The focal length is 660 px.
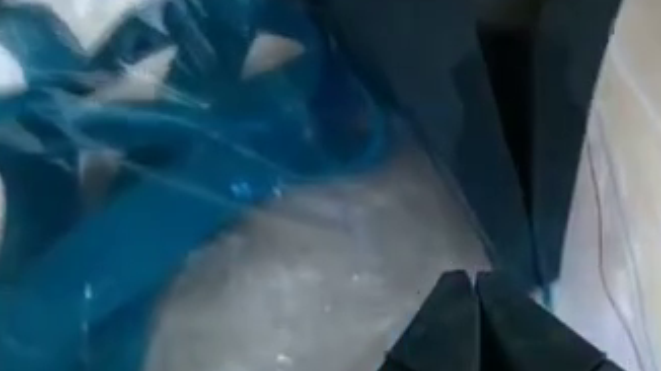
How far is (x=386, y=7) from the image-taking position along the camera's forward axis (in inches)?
4.49

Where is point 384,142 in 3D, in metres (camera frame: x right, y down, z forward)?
(0.013, -0.010, 0.148)

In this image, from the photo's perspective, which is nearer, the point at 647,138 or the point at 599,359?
the point at 599,359

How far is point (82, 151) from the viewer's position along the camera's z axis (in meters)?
0.14

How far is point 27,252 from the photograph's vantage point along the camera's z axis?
0.442ft

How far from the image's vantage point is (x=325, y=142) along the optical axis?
145 millimetres

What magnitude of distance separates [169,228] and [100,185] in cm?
1.6

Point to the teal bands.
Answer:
(78, 248)

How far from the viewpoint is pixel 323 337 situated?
5.25 inches

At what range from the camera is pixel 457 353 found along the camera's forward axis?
2.90 inches

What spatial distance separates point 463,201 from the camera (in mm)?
138

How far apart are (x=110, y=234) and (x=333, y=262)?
4.5cm

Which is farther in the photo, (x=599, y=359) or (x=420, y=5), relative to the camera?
(x=420, y=5)

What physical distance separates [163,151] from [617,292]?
0.10 m

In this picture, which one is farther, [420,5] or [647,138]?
[647,138]

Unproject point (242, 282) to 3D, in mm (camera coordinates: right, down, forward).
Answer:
(-18, 20, 139)

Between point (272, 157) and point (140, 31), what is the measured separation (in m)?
0.04

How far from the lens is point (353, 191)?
145 millimetres
